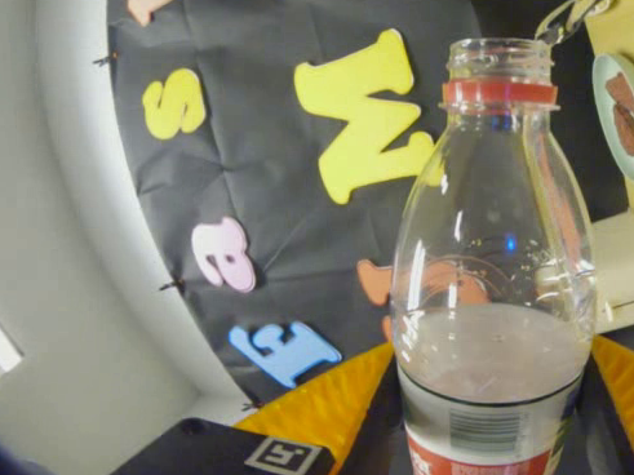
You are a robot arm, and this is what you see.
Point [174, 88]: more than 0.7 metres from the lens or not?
yes
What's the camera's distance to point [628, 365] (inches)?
Somewhere near 4 inches.
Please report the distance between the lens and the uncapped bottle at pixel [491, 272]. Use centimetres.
9 centimetres from the camera.
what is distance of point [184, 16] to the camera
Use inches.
Its depth is about 42 inches.
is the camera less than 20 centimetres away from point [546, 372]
yes
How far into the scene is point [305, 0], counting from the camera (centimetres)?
Around 85 centimetres.
